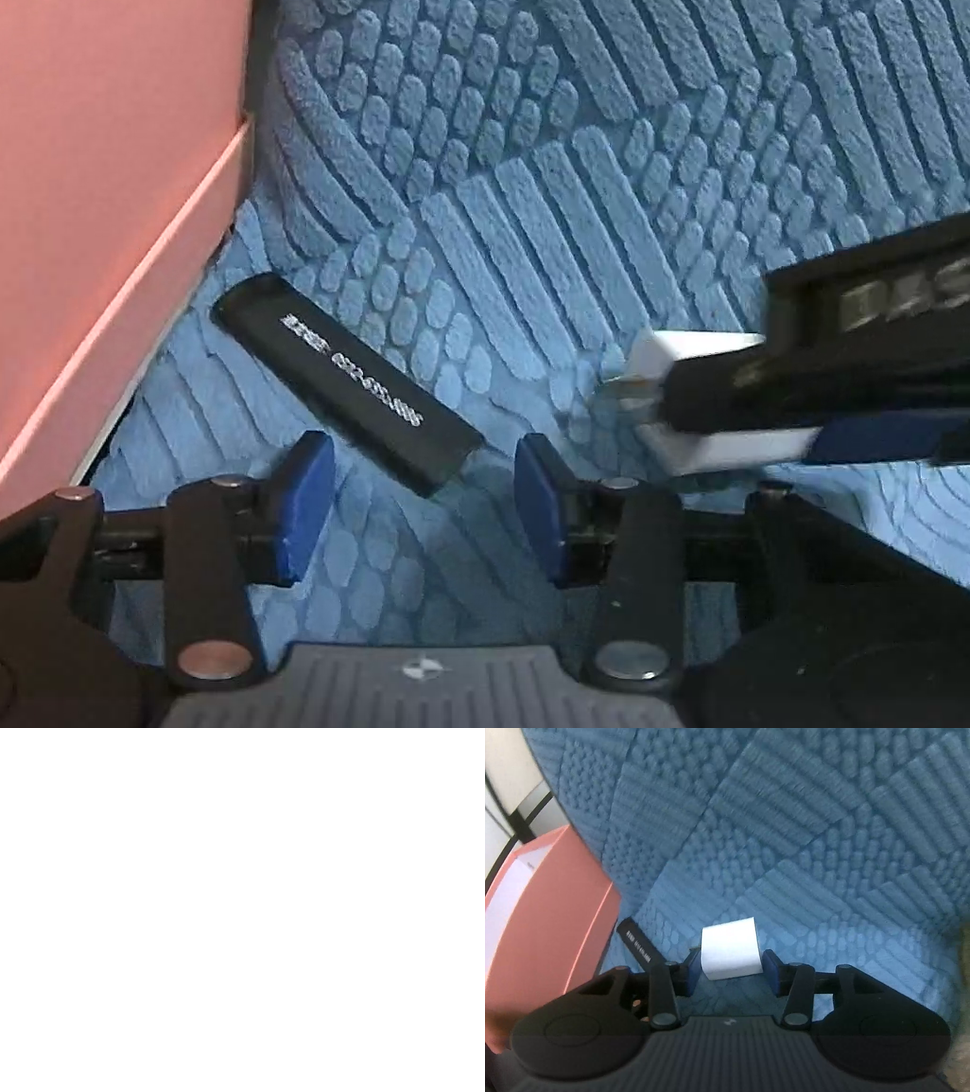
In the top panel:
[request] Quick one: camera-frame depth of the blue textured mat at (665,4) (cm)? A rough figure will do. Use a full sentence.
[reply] The blue textured mat at (665,4) appears at a camera distance of 17 centimetres.
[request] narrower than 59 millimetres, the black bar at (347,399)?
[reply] Yep.
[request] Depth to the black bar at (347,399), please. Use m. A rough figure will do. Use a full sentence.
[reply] The z-distance from the camera to the black bar at (347,399) is 0.18 metres.
